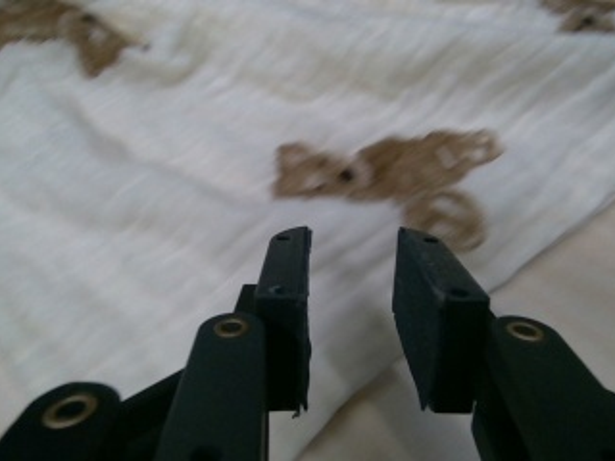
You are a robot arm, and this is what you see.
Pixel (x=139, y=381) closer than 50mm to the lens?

No.

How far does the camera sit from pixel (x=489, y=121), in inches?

Approximately 6.3in.

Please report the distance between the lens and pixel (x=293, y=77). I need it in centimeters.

Approximately 17.7cm.

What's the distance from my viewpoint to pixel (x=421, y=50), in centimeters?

Approximately 17.9cm.

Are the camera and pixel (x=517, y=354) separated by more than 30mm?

Yes.

